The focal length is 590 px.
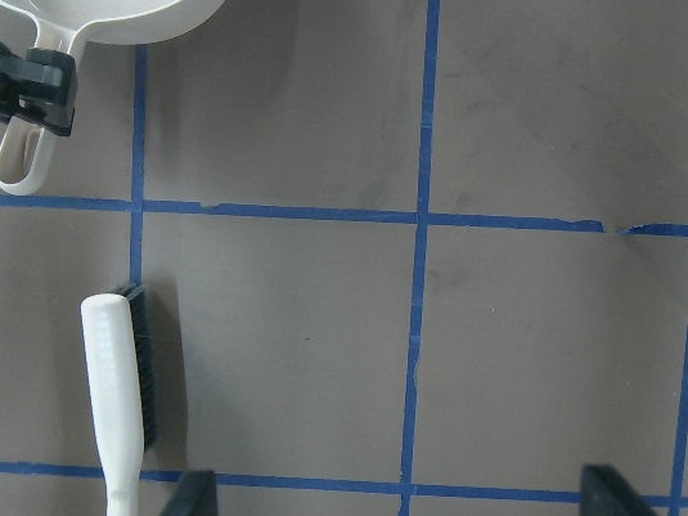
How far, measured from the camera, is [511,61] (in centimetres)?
49.1

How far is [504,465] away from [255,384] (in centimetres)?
23.0

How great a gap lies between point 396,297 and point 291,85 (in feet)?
0.657

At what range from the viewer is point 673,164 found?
0.492m

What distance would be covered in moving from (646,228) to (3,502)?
61.6cm

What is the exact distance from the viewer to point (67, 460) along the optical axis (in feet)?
1.749

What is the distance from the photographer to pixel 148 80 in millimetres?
504

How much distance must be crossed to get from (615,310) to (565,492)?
0.544ft

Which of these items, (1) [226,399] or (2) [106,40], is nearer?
(2) [106,40]

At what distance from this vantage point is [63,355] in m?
0.526

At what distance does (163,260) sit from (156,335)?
66mm

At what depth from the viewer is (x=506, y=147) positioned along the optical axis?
0.497 m

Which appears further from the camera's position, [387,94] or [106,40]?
[387,94]

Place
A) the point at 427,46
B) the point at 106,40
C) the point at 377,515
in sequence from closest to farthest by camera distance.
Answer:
the point at 106,40 → the point at 427,46 → the point at 377,515

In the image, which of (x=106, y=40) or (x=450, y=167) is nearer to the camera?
(x=106, y=40)

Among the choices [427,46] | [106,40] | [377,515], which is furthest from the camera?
[377,515]

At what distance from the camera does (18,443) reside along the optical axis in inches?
21.01

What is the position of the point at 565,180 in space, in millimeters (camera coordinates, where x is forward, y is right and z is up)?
(497, 186, 65)

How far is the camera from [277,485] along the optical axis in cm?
52.7

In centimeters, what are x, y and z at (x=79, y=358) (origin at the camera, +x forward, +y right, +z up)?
(52.5, -23.2, -8.8)

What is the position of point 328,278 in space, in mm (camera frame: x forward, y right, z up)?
(511, -13, -18)

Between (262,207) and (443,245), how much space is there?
0.514 ft

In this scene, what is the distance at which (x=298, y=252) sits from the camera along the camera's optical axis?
1.676 feet
